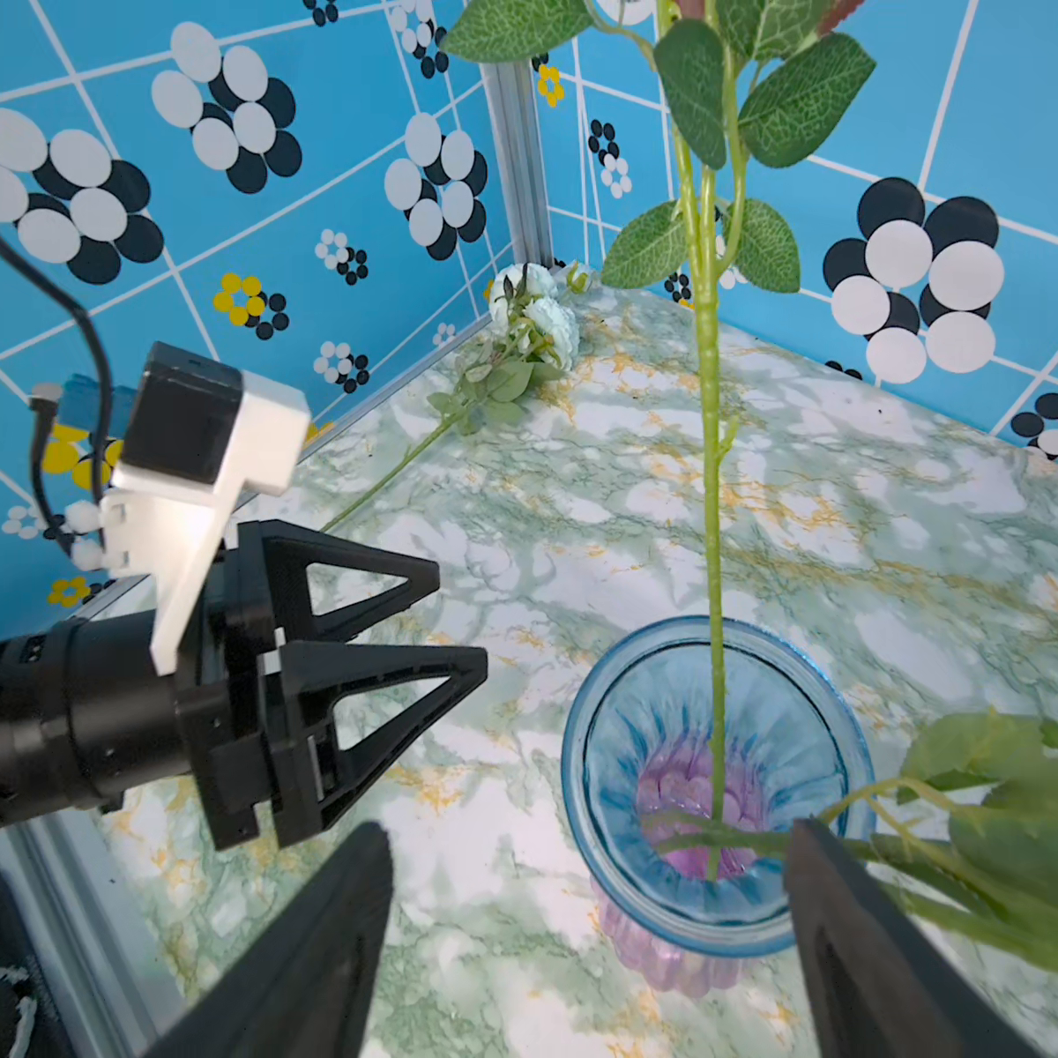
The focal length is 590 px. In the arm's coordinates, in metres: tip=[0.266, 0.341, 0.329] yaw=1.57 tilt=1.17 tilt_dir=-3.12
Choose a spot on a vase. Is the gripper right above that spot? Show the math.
Vase: at (683, 923)
Spot straight below the gripper: (611, 1002)
Gap right in the picture ~ 0.026 m
Gap up in the picture ~ 0.005 m
Picture right, in the arm's axes = (cos(yaw), sin(yaw)) = (cos(1.57), sin(1.57)) = (0.001, 1.000)
Picture up, in the arm's axes = (-sin(yaw), cos(yaw)) = (-1.000, 0.001)
Move = gap right * picture right + gap up * picture up = 0.026 * (0.001, 1.000) + 0.005 * (-1.000, 0.001) = (-0.005, 0.026) m
Goal = tip + move = (0.266, 0.341) + (-0.005, 0.026) = (0.261, 0.367) m
Length of the move = sqrt((-0.005)**2 + 0.026**2) = 0.026 m
Lined up (within 0.02 m)? 0.026 >= 0.02, so no
